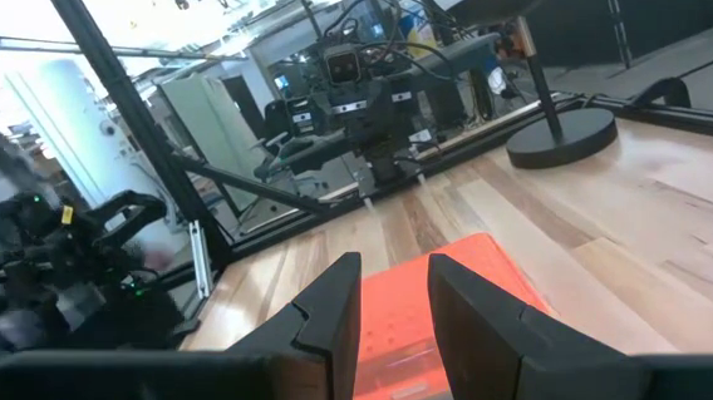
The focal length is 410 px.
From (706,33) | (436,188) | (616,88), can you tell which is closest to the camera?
(436,188)

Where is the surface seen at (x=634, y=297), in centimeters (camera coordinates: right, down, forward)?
(21.2, 7.5, 30.8)

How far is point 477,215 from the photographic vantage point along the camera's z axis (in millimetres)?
539

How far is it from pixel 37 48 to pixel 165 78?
1.114m

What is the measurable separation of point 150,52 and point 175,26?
0.396 m

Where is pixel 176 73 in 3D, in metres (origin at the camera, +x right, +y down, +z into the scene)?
(-1.954, -1.376, 4.404)

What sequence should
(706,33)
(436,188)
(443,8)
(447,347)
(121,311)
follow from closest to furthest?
(447,347)
(443,8)
(436,188)
(121,311)
(706,33)

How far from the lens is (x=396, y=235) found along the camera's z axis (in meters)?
0.592

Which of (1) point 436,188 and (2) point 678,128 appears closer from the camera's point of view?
(2) point 678,128

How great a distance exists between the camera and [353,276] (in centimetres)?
8.9

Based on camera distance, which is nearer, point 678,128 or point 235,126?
point 678,128

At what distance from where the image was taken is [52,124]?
369.7 cm

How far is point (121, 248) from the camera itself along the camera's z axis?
2.676ft

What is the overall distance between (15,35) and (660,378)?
15.849 feet

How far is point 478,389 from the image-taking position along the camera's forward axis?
0.243 feet

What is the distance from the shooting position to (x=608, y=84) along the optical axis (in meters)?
3.496

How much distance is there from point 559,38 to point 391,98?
14.228ft

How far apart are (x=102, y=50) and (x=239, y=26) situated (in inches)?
154.28

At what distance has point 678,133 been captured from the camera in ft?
1.631

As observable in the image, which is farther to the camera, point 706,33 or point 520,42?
point 706,33

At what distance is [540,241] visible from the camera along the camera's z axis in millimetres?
425

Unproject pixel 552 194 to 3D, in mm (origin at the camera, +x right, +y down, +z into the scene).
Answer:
(243, -6, 501)

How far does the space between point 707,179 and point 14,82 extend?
4.652m
